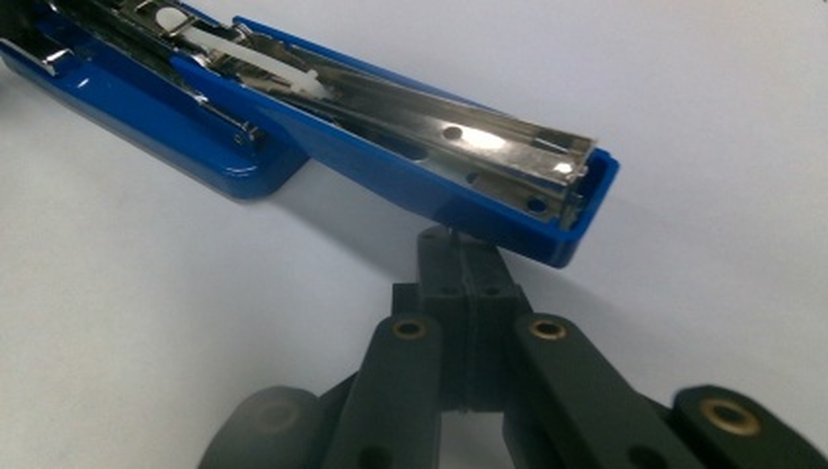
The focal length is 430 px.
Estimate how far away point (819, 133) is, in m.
0.142
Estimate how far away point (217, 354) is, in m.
0.103
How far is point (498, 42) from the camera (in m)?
0.167
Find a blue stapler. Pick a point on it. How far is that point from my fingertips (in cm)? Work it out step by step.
Where the fingertips would meet: pixel (446, 266), depth ≈ 11.2 cm
Blue stapler: pixel (239, 100), depth ≈ 11.0 cm
Forward = object depth - fingertip depth = 11.0 - 11.2 = -0.2 cm
Right of the fingertips ≈ -5.4 cm
Down from the fingertips ≈ -4.3 cm
Distance = √(forward² + right² + down²) = √((-0.2)² + (-5.4)² + (-4.3)²) = 6.9 cm
